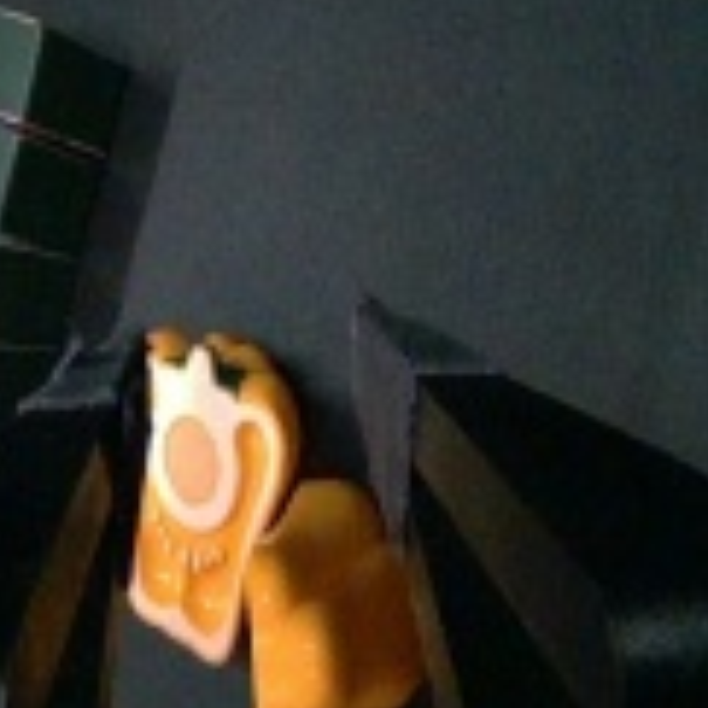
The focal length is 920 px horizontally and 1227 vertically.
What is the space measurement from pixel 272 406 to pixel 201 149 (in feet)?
0.220

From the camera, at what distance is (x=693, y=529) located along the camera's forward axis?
8.7 cm

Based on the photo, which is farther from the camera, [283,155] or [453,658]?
[283,155]

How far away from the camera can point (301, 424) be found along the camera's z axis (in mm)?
229

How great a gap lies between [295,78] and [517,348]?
77 millimetres

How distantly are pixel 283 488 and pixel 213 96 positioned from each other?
0.282 feet

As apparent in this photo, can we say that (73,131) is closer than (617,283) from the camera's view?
No

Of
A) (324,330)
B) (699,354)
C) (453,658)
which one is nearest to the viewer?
(453,658)

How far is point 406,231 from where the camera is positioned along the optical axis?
219 millimetres

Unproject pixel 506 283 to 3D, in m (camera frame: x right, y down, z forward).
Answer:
(0.033, -0.012, 0.209)

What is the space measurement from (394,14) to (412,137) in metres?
0.024

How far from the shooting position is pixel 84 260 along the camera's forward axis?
261 millimetres

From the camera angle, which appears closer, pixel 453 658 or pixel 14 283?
pixel 453 658

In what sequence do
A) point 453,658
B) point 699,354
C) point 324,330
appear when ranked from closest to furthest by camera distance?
1. point 453,658
2. point 699,354
3. point 324,330

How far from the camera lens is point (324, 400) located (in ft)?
0.744

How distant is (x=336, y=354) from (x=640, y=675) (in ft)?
0.500

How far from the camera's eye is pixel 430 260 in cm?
21.7

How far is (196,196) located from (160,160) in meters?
0.015

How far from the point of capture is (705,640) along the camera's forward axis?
0.078 m

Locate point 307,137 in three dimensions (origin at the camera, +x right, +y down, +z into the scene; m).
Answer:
(-0.012, -0.041, 0.232)

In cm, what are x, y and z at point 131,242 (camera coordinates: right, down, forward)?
(-6.3, -2.4, 25.4)

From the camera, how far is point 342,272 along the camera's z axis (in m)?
0.226

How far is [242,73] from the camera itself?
0.241 meters
